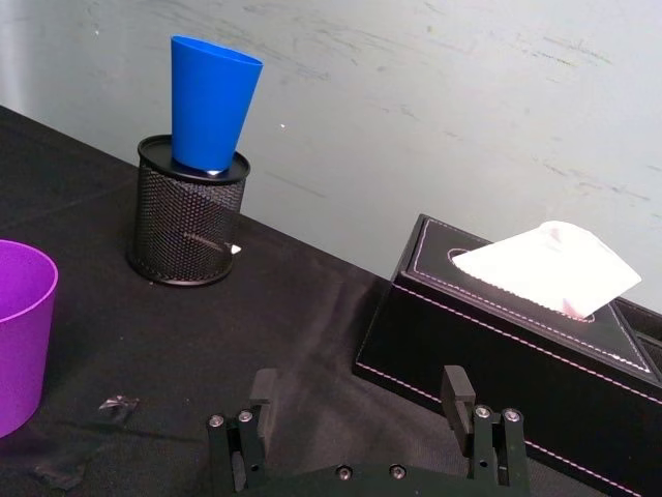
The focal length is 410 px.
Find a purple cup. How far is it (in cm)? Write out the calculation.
Pixel: (28, 273)
Endpoints: (28, 245), (28, 418)
Apparent span = 418 - 245 = 173 px
True span ~ 8.6 cm
Distance = focal length * true span / apparent span = 410 * 8.6 / 173 = 20.4 cm
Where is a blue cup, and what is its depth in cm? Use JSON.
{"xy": [214, 78], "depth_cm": 26.3}
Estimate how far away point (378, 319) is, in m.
0.28
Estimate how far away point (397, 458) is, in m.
0.26
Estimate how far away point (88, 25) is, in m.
0.76
